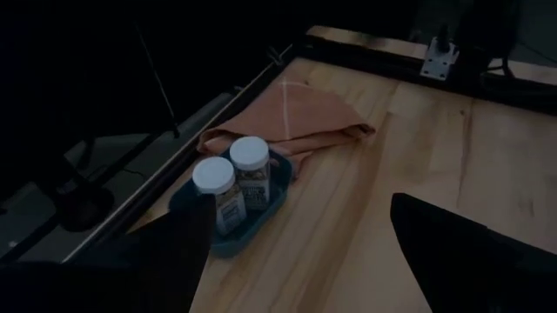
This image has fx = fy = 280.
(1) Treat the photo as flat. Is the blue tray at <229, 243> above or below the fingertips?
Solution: In the photo, the blue tray at <229, 243> is below the fingertips.
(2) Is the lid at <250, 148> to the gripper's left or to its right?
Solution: That's left.
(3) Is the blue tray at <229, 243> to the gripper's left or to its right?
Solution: That's left.
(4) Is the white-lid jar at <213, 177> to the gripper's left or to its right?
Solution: That's left.
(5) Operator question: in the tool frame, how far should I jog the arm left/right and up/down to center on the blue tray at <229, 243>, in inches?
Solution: To center the blue tray at <229, 243> on the tool axis, the gripper moves 2.7 in to the left and 5.6 in down.
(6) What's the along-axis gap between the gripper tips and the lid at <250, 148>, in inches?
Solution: 8.6 in in the pointing direction.
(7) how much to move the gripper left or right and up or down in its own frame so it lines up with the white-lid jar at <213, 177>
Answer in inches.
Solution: Shift 3.2 in to the left and 2.6 in down.
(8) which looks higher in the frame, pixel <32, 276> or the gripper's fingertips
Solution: The gripper's fingertips are higher in the frame.
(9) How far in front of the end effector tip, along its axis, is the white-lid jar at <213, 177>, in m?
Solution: Something like 0.180 m.
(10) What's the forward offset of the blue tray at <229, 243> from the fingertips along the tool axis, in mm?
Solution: Approximately 167 mm.
